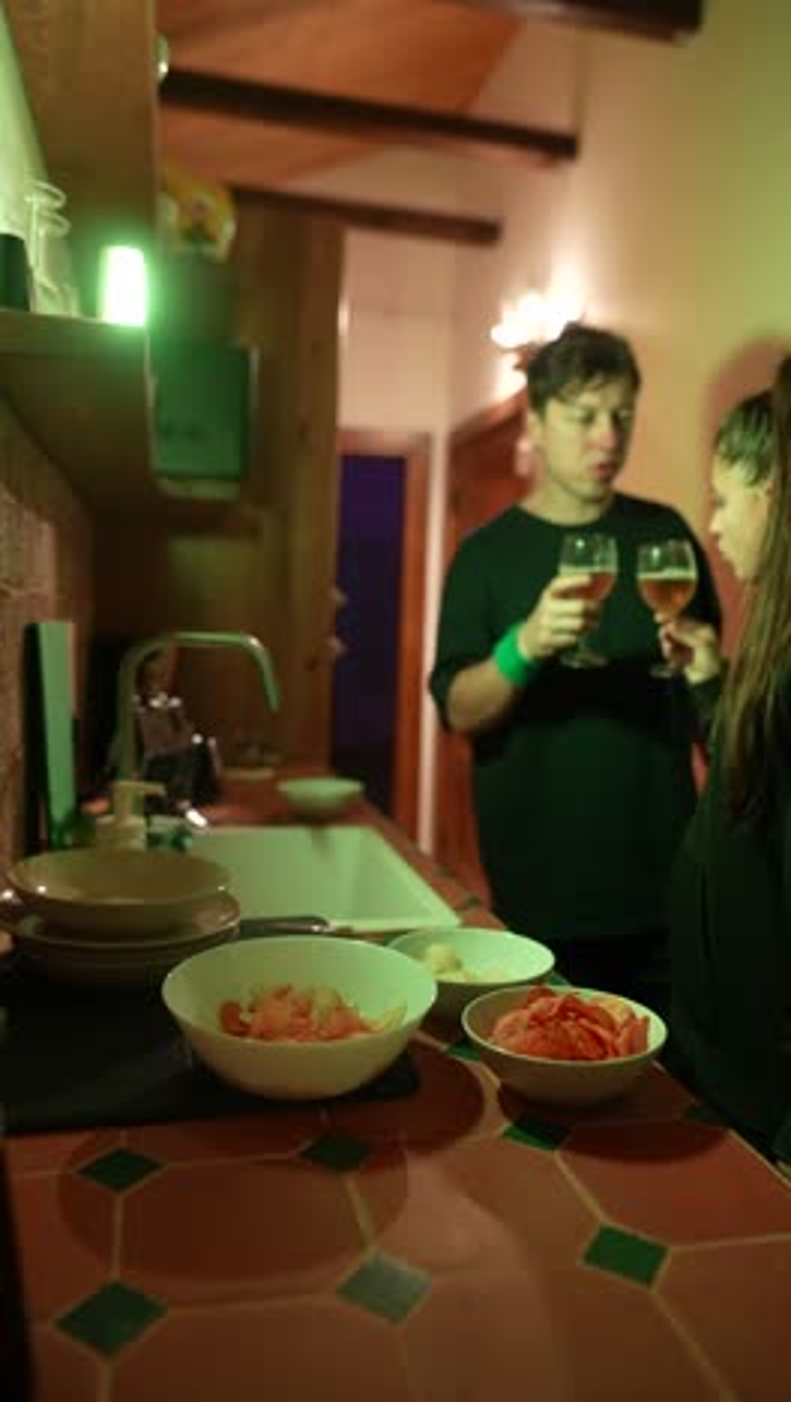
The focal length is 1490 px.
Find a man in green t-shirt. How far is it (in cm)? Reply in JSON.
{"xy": [561, 717], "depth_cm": 206.3}
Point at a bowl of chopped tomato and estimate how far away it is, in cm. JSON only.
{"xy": [298, 1011], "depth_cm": 142.8}
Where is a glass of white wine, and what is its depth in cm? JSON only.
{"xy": [666, 582], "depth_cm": 196.6}
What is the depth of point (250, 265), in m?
2.944
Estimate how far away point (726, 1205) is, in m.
1.310
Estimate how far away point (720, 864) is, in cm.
169.6
